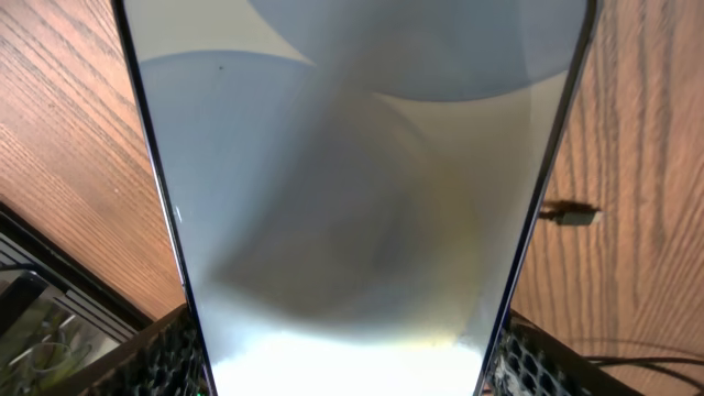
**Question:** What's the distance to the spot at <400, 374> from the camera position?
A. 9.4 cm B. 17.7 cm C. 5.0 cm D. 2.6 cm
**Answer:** A

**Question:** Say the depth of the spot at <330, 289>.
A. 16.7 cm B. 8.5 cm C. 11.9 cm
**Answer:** B

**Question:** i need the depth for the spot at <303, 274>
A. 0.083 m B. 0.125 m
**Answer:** A

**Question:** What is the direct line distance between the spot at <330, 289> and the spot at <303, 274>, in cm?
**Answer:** 0.8 cm

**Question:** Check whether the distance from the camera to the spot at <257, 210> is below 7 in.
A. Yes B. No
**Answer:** A

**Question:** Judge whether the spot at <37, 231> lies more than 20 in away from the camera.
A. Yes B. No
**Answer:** B

